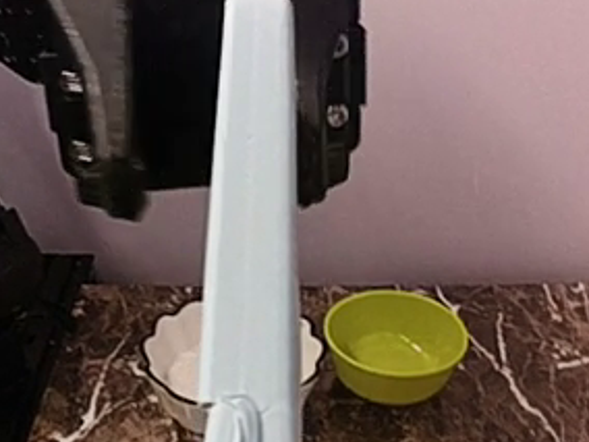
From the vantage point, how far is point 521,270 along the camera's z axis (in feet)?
2.504

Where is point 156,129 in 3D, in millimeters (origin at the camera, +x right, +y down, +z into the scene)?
(-41, -28, 210)

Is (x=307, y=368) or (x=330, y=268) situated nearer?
(x=307, y=368)

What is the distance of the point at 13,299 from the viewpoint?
470mm

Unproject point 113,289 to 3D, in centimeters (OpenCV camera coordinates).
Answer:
(-17.6, 6.6, 67.1)

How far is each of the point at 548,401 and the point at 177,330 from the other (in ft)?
1.018

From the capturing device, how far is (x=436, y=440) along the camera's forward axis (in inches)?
20.01

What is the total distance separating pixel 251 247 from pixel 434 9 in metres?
0.595

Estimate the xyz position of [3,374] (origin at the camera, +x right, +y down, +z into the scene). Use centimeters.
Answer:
(-22.1, 11.7, 50.1)

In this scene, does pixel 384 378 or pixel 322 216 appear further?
pixel 322 216

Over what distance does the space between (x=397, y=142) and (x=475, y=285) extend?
0.165 metres

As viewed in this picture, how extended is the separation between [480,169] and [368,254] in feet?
0.480

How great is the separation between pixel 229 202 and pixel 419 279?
0.681m

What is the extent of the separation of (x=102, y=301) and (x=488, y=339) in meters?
0.360

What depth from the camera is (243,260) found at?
91mm

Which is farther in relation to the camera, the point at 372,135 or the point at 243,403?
the point at 372,135

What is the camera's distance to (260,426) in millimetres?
79

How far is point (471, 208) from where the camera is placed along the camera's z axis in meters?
0.728

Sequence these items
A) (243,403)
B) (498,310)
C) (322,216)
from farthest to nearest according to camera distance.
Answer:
(322,216) > (498,310) > (243,403)

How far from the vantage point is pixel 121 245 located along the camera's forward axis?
722mm

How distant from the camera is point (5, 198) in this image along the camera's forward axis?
698 mm

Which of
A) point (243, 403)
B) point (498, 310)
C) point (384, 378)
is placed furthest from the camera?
point (498, 310)

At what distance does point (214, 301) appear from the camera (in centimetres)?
8.7
